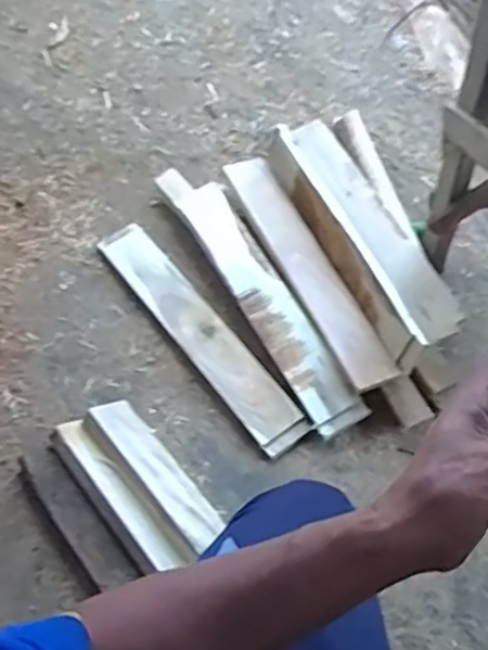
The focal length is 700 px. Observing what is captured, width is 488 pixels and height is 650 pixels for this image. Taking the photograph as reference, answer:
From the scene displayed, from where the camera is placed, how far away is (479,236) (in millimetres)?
1113

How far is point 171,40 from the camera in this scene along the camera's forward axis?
4.665ft

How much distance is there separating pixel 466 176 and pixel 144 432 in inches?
21.49

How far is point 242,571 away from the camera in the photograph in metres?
0.389

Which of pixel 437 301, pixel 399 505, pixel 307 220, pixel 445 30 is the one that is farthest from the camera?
pixel 445 30

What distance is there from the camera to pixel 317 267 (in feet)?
3.430

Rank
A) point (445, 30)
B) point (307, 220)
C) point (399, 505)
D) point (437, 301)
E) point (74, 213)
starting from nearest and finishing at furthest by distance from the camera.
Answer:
point (399, 505) → point (437, 301) → point (307, 220) → point (74, 213) → point (445, 30)

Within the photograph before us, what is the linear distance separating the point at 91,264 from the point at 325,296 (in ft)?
1.306

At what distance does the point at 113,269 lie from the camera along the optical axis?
1.154 metres

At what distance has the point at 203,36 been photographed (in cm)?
141.7

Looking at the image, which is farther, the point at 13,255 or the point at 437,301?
the point at 13,255

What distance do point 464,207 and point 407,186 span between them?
0.241 meters

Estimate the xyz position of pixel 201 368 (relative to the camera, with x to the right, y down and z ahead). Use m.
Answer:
(-0.061, 0.065, 1.034)

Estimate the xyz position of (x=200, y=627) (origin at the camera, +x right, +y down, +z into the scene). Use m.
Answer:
(-0.025, 0.171, 0.387)

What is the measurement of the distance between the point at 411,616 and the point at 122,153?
0.911 m

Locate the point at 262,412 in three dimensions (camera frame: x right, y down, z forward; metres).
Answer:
(0.028, 0.124, 0.972)

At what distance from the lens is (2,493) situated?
969 millimetres

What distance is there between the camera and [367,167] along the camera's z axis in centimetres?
115.8

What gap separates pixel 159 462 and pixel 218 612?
0.525 meters

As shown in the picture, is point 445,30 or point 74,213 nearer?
point 74,213

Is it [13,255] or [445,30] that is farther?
[445,30]

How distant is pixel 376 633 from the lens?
0.604 meters

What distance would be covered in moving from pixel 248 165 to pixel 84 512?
615 millimetres
